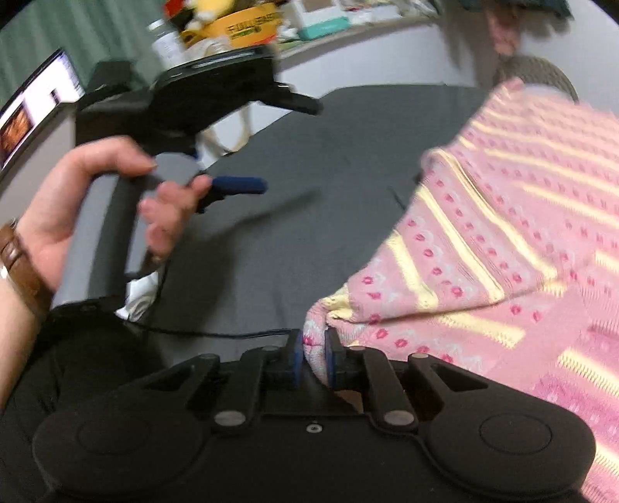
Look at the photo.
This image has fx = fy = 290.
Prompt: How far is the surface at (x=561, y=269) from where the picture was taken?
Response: Around 5.8 in.

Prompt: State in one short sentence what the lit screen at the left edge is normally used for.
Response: It is normally used for displaying images and information.

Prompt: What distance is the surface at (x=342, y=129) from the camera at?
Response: Looks like 17.0 in.

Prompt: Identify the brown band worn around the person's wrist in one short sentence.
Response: It looks like a watch strap or a bracelet.

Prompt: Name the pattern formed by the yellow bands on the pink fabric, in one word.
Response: Stripes

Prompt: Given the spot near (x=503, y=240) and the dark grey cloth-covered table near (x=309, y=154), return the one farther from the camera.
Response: The dark grey cloth-covered table, I'd say.

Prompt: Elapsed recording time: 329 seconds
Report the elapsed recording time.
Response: 329 seconds

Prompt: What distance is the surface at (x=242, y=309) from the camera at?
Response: Close to 9.6 in.

